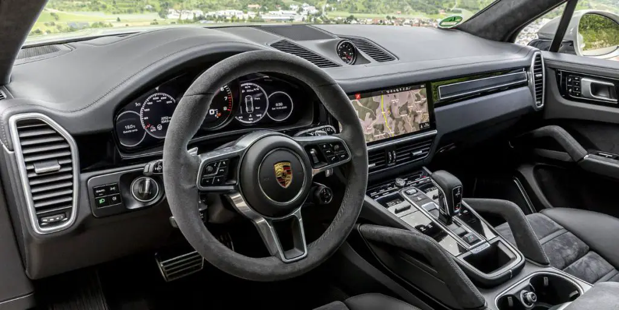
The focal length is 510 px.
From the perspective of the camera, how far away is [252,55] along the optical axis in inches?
51.8

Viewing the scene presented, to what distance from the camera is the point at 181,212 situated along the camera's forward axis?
1249 millimetres

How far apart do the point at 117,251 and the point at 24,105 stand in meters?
0.57

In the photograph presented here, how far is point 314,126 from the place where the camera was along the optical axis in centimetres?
191

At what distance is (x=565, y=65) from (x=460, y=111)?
0.93 meters

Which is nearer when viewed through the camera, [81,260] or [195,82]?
[195,82]

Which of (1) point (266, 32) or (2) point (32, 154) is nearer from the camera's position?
(2) point (32, 154)

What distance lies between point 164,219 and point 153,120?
0.34 m

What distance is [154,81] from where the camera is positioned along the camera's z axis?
1.57 meters

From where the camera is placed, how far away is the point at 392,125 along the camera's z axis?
7.76 feet

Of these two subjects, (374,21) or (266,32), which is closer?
(266,32)

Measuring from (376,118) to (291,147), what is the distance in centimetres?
97

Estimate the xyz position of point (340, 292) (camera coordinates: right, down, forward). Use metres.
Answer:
(0.14, 0.63, 2.31)

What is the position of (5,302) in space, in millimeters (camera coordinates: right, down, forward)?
(-1013, 490, 1686)

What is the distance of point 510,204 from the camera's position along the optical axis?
2223 millimetres

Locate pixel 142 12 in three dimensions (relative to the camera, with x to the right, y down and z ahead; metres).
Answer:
(-0.66, -0.56, 1.99)

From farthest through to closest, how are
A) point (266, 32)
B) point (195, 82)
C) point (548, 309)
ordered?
point (266, 32), point (548, 309), point (195, 82)

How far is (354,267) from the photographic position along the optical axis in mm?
2236

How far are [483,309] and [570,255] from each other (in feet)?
2.24

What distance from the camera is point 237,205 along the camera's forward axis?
4.53 feet

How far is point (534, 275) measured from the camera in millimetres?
2049

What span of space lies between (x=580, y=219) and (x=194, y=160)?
6.57ft

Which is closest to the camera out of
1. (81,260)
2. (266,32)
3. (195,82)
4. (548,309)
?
(195,82)
